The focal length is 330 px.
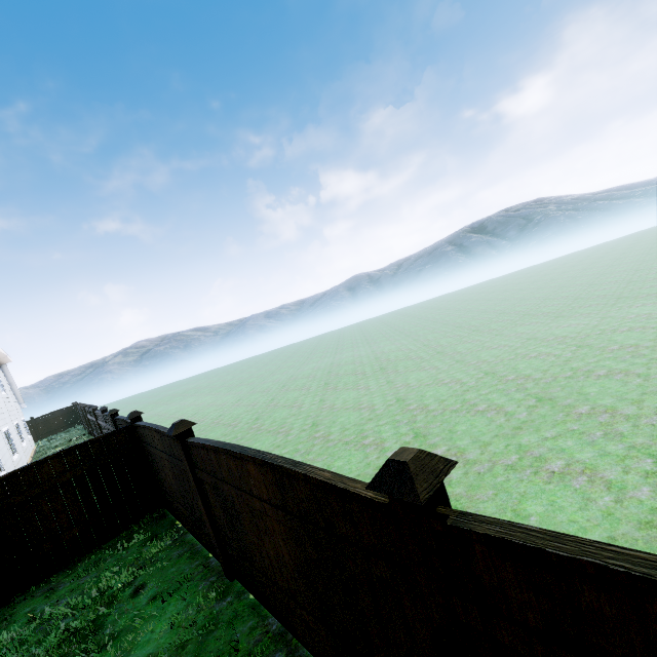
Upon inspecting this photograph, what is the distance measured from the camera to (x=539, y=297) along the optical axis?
2000cm

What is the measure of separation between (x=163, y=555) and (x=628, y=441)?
24.0ft

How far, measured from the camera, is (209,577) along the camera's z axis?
4613mm

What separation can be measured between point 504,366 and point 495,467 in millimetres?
4990

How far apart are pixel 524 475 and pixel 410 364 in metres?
9.02

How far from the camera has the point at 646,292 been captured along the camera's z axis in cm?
1315

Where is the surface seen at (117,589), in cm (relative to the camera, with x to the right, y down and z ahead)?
(-322, 398, 501)

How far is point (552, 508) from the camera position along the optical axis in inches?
152

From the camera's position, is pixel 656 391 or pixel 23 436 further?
pixel 23 436

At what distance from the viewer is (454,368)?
35.9 ft

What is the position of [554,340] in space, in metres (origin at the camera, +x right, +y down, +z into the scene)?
(7.05, 0.37, 10.23)

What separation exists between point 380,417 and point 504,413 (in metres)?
2.97

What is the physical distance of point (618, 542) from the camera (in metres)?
3.21

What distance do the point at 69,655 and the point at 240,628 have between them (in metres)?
2.38

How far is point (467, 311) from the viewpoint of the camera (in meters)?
23.8

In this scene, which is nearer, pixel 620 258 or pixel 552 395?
pixel 552 395

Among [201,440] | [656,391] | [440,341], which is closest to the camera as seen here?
[201,440]

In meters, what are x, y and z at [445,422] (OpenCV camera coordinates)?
(2.47, 1.99, 6.96)

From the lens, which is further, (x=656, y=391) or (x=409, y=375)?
(x=409, y=375)

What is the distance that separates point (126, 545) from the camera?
6188 mm

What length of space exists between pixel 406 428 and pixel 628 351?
544 centimetres

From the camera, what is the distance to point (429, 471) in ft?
4.98

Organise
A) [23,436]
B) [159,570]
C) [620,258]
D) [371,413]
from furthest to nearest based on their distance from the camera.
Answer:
[620,258] → [23,436] → [371,413] → [159,570]
